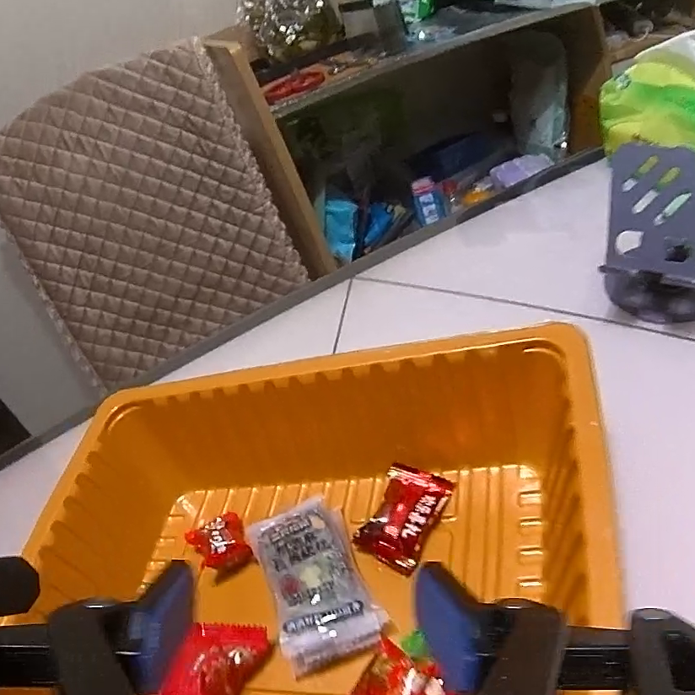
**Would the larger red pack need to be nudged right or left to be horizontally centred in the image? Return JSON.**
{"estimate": "right"}

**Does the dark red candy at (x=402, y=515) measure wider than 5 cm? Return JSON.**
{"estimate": false}

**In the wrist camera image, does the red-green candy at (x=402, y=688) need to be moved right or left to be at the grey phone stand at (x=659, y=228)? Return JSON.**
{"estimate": "right"}

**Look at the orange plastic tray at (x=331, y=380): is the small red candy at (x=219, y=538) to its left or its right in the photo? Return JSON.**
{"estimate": "left"}

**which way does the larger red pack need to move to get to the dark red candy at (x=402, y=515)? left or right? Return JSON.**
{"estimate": "right"}

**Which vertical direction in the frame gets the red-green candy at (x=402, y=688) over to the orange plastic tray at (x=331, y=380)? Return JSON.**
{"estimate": "up"}

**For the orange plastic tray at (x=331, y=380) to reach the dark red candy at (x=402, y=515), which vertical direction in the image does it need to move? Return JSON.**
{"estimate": "down"}

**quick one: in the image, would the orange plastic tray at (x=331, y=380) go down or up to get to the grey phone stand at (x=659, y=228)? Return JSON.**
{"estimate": "up"}

